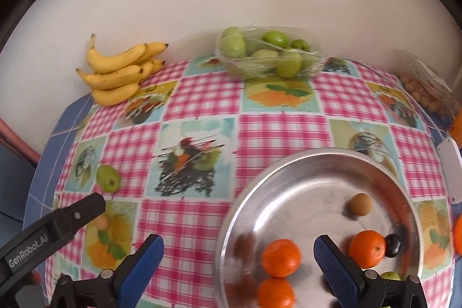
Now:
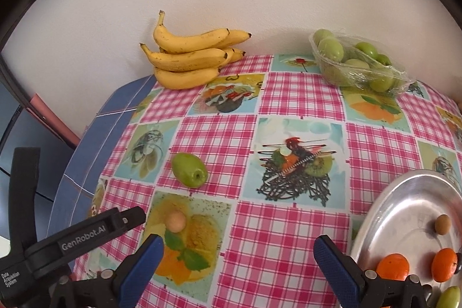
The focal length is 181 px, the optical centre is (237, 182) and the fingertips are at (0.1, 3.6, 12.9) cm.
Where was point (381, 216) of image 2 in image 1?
[264, 202]
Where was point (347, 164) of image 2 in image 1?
[234, 155]
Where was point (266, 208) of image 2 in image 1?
[161, 203]
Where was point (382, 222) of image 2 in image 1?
[268, 207]
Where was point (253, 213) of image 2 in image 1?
[152, 208]
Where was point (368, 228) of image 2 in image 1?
[237, 215]
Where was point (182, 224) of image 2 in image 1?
[106, 223]
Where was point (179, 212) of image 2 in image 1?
[102, 214]
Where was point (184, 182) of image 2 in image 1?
[103, 189]
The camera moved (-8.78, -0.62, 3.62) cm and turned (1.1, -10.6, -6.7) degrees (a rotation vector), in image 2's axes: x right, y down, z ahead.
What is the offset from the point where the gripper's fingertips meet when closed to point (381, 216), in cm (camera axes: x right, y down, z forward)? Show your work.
In image 1: (264, 202)
Lens distortion: too large to triangulate
Estimated depth: about 13.7 cm
Right of the camera: about 14.5 cm
Down from the camera: about 3.5 cm
From the fingertips = (right, down, depth) - fingertips = (14.5, 3.5, 13.7) - (0.1, 3.6, 12.9) = (14.4, -0.1, 0.8) cm
Between the fingers? no
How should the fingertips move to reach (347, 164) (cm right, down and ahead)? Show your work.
In image 1: (234, 155)
Lens distortion: too large to triangulate
Estimated depth: about 18.2 cm
Right of the camera: about 12.9 cm
Down from the camera: about -2.1 cm
From the fingertips = (right, down, depth) - fingertips = (12.9, -2.1, 18.2) - (0.1, 3.6, 12.9) = (12.8, -5.7, 5.3) cm
Between the fingers? no
